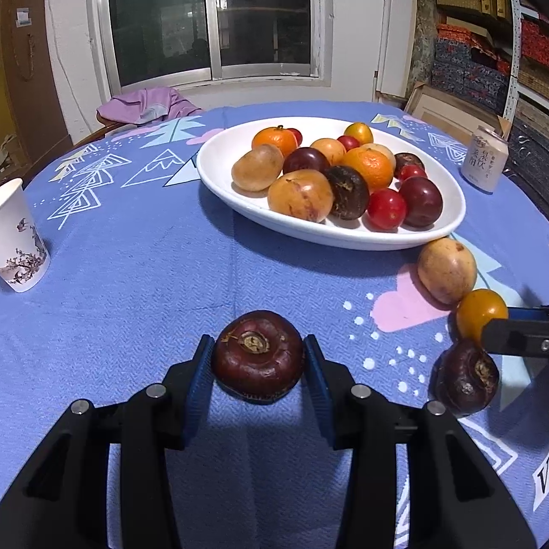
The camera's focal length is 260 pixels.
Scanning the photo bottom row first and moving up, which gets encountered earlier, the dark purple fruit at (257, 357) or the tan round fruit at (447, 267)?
The dark purple fruit.
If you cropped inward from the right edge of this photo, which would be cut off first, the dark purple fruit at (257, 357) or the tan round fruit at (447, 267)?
The tan round fruit.
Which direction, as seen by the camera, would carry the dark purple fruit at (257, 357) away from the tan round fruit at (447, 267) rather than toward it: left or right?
Left.
